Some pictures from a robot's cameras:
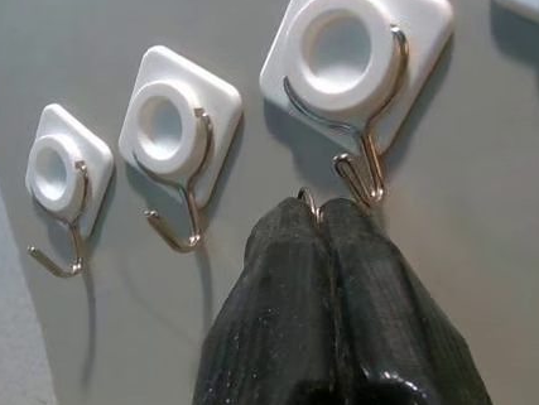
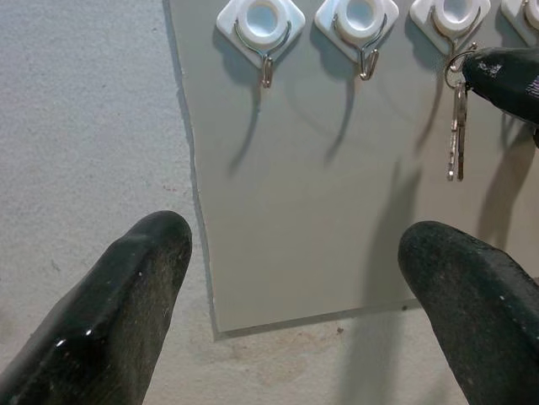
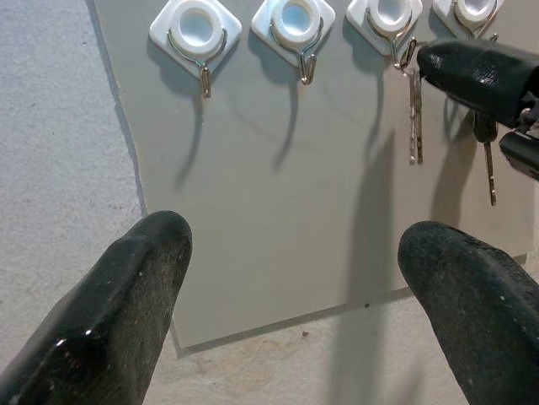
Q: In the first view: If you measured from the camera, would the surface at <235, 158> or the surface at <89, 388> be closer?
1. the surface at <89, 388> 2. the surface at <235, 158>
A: 2
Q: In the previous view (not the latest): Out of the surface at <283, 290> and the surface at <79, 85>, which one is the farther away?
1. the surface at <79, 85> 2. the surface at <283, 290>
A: 2
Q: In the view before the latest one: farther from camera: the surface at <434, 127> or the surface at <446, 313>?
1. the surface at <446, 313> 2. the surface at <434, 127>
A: 2
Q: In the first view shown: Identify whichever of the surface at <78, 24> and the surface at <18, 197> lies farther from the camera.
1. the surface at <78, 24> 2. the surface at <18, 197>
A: 2
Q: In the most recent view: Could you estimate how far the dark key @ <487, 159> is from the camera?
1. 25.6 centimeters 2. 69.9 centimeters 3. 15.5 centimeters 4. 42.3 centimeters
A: 1
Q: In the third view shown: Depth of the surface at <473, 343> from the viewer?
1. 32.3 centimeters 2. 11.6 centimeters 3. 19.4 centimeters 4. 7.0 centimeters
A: 4
